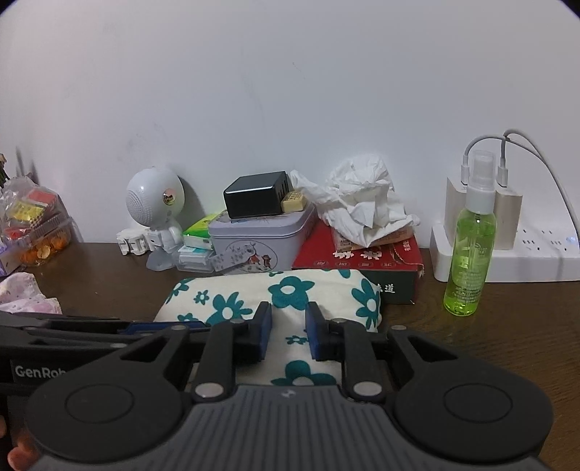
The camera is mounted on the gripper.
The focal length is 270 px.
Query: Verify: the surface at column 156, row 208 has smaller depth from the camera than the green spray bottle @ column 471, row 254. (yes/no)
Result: No.
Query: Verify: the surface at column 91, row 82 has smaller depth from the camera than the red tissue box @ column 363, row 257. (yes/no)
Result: No.
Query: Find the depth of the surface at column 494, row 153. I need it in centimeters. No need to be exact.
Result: 20
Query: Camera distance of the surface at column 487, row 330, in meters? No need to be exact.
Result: 0.16
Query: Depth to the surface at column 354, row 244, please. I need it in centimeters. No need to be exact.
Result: 23
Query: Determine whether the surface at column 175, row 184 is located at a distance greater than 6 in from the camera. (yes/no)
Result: Yes.
